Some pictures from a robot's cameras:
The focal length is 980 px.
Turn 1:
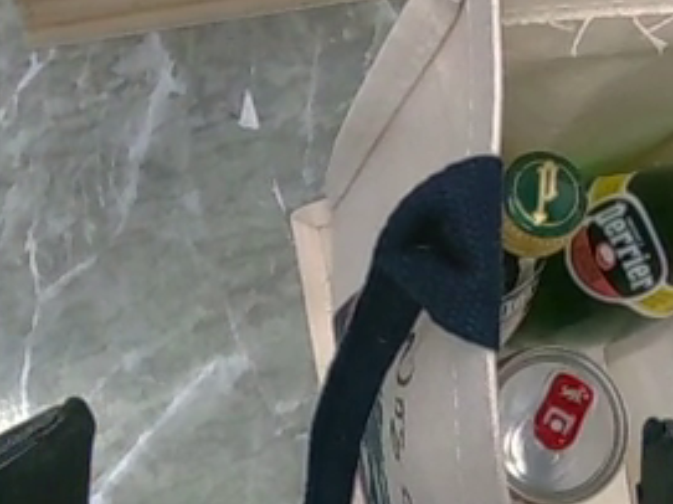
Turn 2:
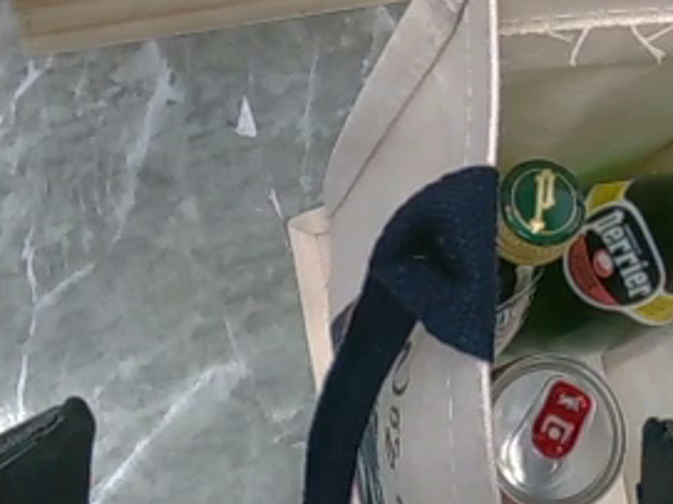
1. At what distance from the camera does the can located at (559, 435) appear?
around 12.0 inches
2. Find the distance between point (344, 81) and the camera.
around 18.5 inches
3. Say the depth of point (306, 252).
around 17.5 inches
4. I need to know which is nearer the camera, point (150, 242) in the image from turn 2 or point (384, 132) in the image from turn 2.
point (384, 132) in the image from turn 2
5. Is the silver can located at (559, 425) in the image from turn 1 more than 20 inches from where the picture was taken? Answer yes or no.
no
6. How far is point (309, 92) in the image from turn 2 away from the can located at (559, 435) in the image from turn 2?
around 8.8 inches
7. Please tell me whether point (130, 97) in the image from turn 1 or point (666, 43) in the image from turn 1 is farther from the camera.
point (130, 97) in the image from turn 1
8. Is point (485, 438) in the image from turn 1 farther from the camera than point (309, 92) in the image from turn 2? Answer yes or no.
no
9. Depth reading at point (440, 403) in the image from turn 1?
around 7.9 inches
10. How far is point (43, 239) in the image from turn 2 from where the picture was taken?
around 16.7 inches
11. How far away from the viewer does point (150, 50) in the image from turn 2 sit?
around 17.9 inches
